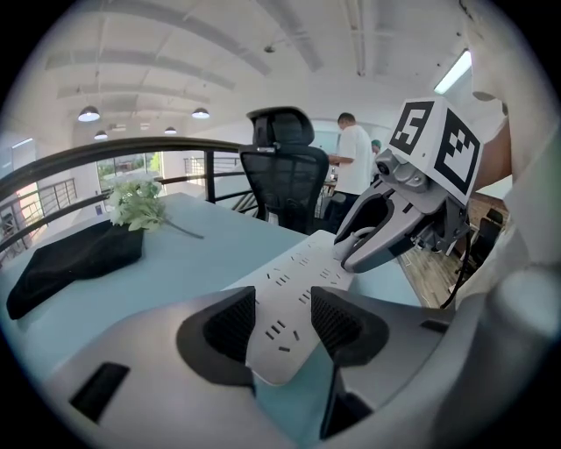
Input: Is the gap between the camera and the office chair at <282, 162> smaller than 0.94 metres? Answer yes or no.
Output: yes
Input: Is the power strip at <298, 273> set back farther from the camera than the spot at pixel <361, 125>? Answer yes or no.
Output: no
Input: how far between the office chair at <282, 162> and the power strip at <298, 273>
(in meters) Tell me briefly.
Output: About 0.541 metres, straight-line.
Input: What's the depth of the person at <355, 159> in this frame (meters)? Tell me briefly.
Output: Close to 0.993 metres.
